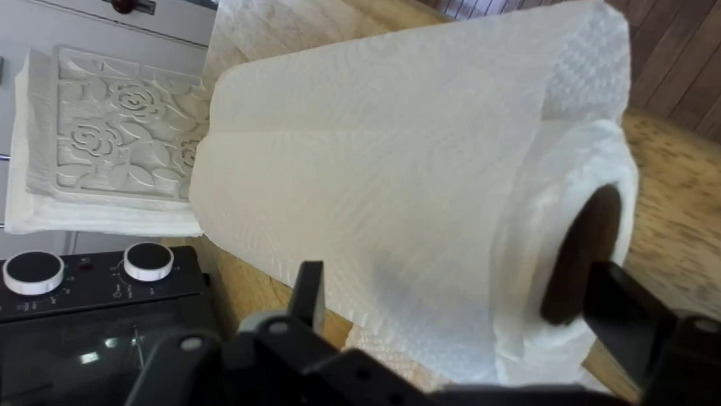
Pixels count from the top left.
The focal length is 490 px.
How far off is point <162, 36> from whoever took this picture? Answer in m.
1.646
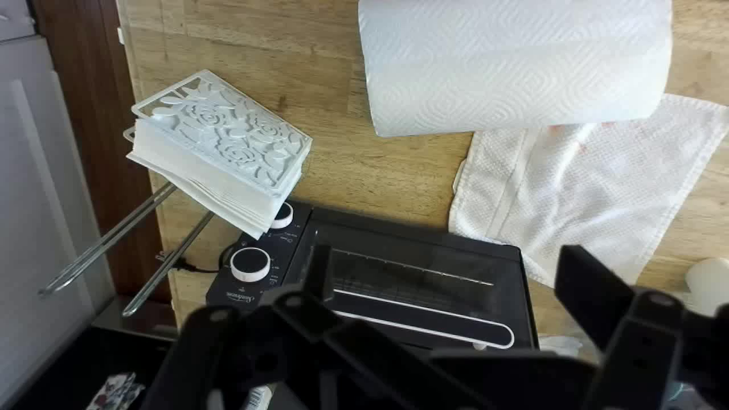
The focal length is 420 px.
How far off is point <36, 24> from whoever took this picture? Answer in m.
1.370
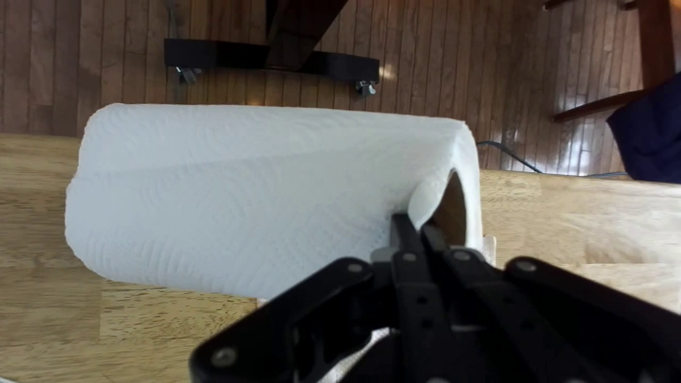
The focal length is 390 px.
How far off is point <295, 275> from whoever took this picture? Answer in m.
0.180
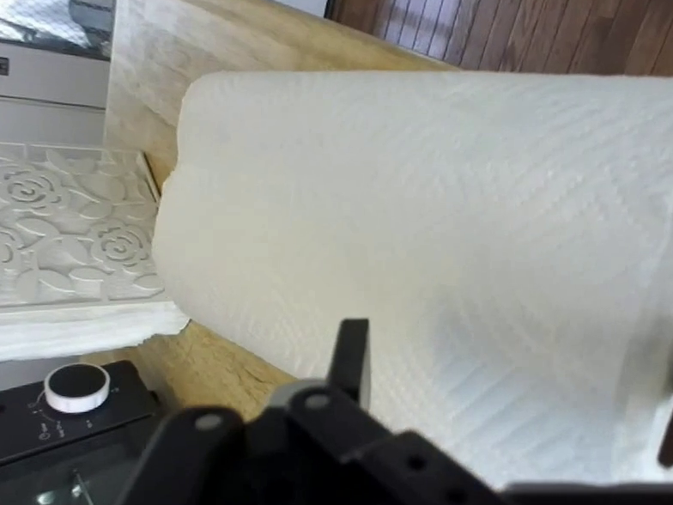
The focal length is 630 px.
How far off is point <36, 85> from whoever took this picture? Answer in m.
1.684
